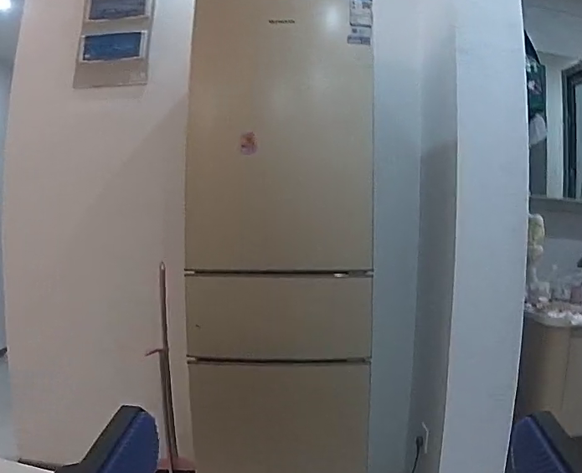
Distance (the surface at <491, 148>, the surface at <357, 335>): 69 centimetres
the surface at <523, 294> z-depth: 147 centimetres
depth at the surface at <456, 166>: 148 centimetres
more remote of the surface at <17, 331> and the surface at <491, 148>: The surface at <17, 331>
